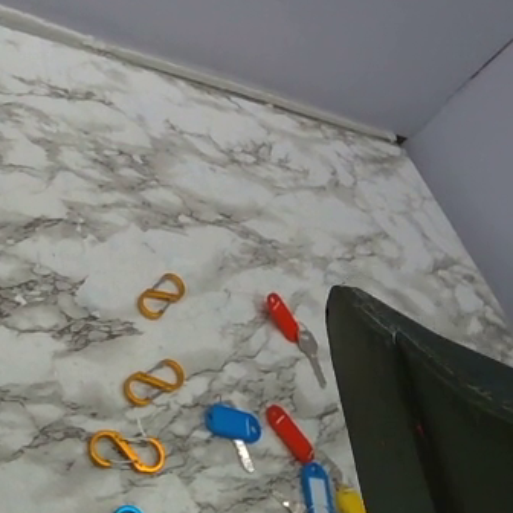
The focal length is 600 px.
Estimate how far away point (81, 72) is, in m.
0.60
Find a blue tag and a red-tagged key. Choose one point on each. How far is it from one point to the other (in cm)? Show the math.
Blue tag: at (229, 423), depth ≈ 42.2 cm
Red-tagged key: at (280, 423), depth ≈ 44.8 cm
Gap in the image plane ≈ 4.1 cm
Depth gap = 44.8 - 42.2 = 2.6 cm
Distance = sqrt(gap in the image plane^2 + depth gap^2) = sqrt(4.1^2 + 2.6^2) = 4.9 cm
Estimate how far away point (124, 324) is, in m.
0.43
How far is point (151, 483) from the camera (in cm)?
37.0
